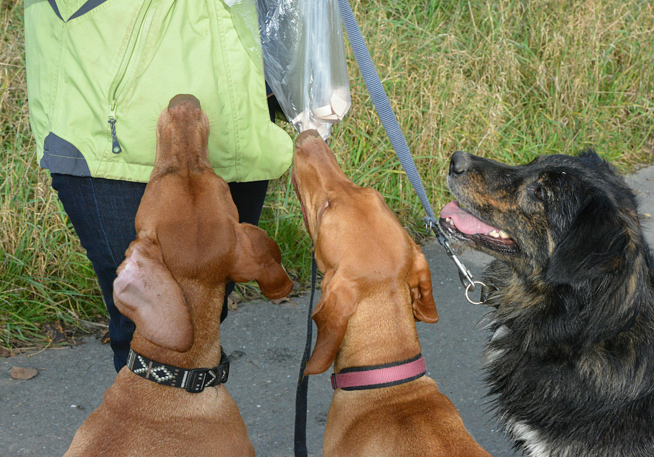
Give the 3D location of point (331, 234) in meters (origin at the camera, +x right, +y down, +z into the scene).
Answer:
(0.02, 0.02, 2.39)

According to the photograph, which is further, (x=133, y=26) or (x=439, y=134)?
(x=439, y=134)

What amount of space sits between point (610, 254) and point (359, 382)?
1.13 m

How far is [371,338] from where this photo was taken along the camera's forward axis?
90.8 inches

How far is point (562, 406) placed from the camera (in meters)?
2.62

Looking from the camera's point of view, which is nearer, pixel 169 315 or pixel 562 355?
pixel 169 315

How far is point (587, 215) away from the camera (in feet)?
8.11

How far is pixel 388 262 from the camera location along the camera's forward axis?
2.33 meters

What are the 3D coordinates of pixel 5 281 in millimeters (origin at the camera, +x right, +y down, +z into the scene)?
(-2234, 368, 4027)

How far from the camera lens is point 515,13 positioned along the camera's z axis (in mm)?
6676

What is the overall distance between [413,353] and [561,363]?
0.78 m

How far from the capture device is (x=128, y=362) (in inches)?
90.4

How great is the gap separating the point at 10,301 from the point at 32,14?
2357mm

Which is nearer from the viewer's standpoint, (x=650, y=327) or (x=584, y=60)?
(x=650, y=327)

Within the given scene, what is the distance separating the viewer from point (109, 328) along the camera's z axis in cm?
267

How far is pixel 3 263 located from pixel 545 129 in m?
5.29

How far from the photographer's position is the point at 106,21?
7.15 feet

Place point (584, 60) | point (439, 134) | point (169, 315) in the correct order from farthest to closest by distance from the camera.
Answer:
1. point (584, 60)
2. point (439, 134)
3. point (169, 315)

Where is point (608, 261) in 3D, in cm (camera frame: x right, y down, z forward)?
(113, 13, 233)

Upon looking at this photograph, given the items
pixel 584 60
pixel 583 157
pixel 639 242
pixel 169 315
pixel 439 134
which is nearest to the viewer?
pixel 169 315

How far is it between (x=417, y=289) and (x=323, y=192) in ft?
1.91

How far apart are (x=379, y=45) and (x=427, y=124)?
3.21 feet

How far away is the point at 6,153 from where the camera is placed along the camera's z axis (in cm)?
453
